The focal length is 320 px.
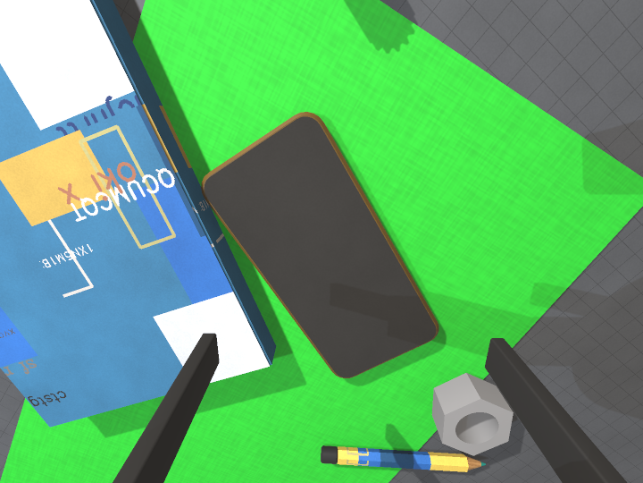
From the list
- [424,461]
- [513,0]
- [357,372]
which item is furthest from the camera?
[424,461]

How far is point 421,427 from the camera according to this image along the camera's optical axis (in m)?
0.215

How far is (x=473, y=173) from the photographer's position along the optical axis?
0.519 ft

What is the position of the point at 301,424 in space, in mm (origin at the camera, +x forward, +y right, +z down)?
(216, -13, 122)

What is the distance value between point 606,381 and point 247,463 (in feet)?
0.795

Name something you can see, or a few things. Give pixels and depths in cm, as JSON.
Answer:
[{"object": "nut", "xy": [473, 426], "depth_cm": 20.2}, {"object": "book", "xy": [104, 224], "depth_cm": 15.3}, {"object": "phone", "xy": [321, 246], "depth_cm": 16.4}, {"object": "pencil", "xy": [397, 459], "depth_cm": 21.4}]

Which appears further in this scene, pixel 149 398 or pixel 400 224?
pixel 149 398

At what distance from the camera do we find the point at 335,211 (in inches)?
6.21

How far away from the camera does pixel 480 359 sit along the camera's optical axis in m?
0.196

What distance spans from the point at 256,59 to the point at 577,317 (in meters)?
0.220

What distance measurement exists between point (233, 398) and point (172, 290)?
91 millimetres

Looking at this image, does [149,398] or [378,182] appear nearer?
[378,182]

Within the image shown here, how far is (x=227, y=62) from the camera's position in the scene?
144 millimetres

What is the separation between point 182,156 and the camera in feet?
0.504

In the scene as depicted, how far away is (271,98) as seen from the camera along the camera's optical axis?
0.488 ft

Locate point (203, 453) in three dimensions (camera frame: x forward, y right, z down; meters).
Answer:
(0.227, -0.083, 0.149)

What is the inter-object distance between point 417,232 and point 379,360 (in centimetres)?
7.7

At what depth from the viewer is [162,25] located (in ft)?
0.458
